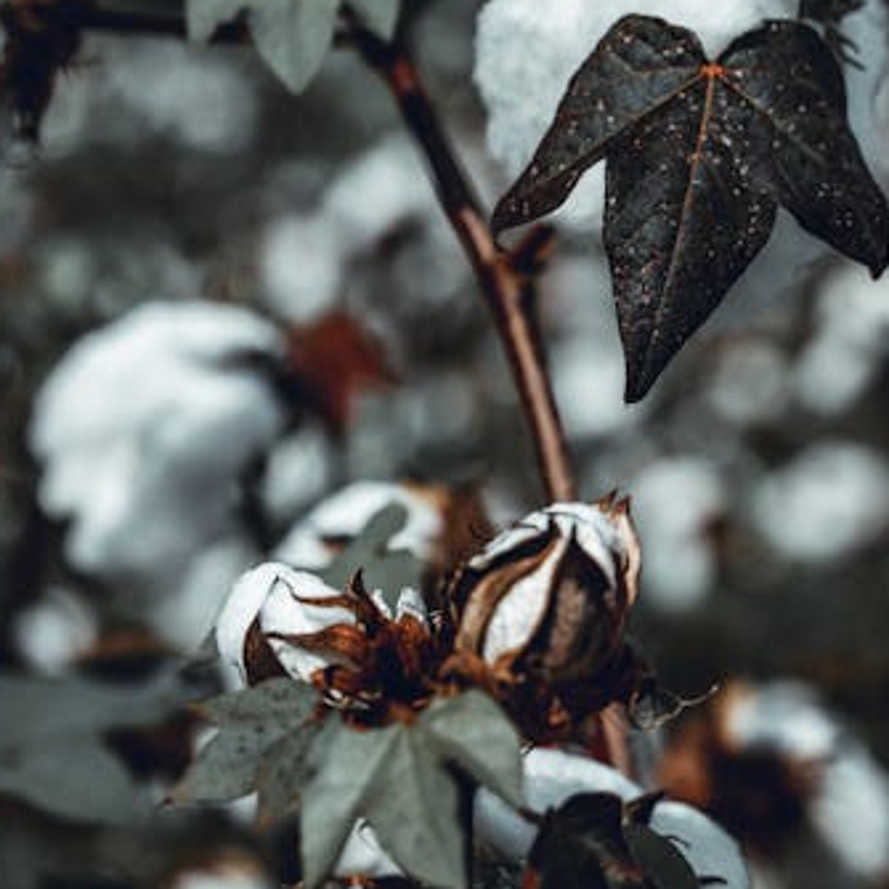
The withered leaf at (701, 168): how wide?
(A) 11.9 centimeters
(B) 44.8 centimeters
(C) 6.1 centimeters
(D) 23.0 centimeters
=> (C) 6.1 centimeters
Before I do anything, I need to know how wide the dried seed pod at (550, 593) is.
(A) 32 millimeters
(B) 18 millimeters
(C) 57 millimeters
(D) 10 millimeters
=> (A) 32 millimeters
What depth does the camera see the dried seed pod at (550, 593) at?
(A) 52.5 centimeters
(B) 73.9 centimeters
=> (A) 52.5 centimeters
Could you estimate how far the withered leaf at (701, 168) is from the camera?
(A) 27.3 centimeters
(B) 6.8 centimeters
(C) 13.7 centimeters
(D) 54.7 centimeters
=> (D) 54.7 centimeters
